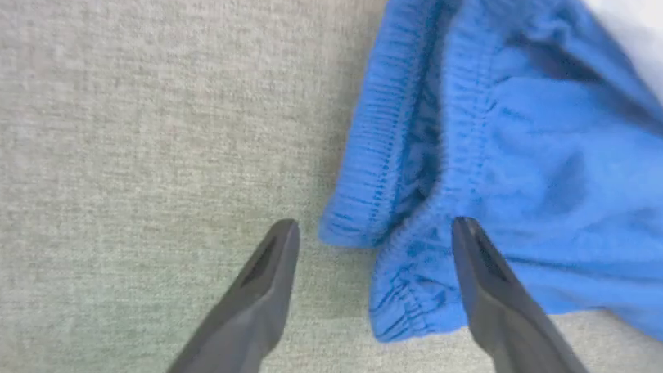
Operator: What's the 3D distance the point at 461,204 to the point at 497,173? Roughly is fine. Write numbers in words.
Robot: Sixteen millimetres
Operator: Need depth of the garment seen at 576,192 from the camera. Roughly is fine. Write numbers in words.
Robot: One hundred twenty-two millimetres
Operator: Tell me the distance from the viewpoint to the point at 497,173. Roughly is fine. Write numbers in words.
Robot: One hundred twenty millimetres
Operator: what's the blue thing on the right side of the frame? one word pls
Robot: Garment
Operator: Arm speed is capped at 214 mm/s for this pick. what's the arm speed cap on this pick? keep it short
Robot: 214 mm/s
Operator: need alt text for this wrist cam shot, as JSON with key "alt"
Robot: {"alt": "Two dark gripper fingers near a crumpled blue garment with ribbed edges on a beige woven surface"}
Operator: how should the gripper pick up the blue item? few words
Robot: Pinch a folded edge, lift slowly
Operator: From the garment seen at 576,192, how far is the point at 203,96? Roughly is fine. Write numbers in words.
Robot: One hundred seventeen millimetres
